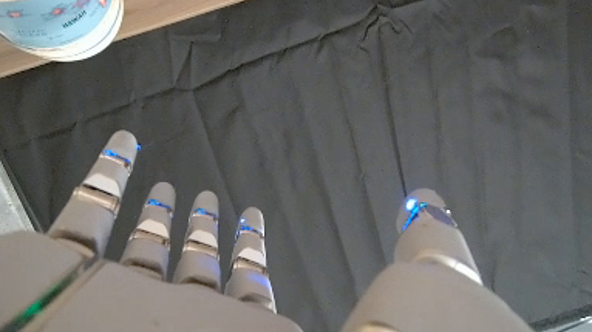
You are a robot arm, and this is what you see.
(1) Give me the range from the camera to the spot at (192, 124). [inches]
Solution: About 26.2 inches.
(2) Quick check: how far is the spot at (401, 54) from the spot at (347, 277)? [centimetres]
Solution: Somewhere around 45.9 centimetres.
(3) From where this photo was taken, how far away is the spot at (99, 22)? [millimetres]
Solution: 256 millimetres or so.
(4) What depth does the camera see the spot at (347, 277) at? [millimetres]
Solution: Around 791 millimetres.
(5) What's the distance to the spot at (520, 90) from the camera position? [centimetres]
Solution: It's about 81.6 centimetres away.
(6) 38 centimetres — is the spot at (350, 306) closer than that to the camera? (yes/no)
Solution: no
